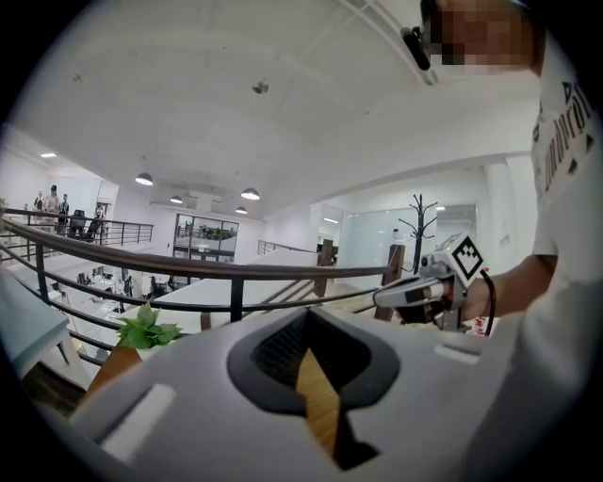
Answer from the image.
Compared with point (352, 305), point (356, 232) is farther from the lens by 1.5 m.
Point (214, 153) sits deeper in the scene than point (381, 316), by 2.0 m.
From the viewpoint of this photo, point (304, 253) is 2.7 m away.
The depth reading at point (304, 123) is 2.4 m.
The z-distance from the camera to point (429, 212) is 2.5 m.
